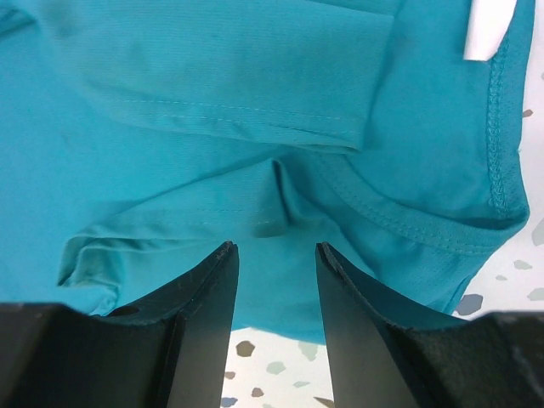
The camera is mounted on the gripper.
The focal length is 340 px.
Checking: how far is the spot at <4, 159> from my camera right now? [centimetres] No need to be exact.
~20 cm
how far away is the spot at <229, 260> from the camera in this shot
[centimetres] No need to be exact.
~12 cm
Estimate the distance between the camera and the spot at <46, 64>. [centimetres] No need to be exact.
~17 cm
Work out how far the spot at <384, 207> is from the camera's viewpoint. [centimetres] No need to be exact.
~16 cm
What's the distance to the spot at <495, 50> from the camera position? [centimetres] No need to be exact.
~13 cm
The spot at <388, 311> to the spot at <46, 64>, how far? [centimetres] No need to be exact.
~20 cm
